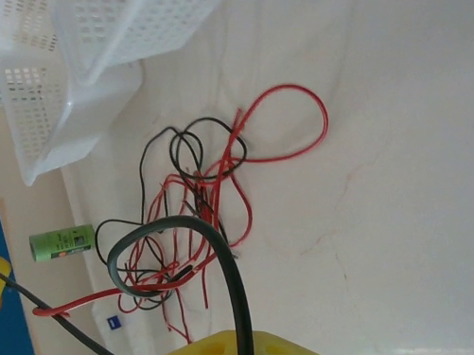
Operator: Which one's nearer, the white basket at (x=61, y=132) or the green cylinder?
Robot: the white basket
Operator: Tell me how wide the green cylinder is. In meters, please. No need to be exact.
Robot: 0.05 m
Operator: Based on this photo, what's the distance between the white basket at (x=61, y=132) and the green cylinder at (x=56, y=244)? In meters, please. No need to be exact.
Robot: 0.31 m
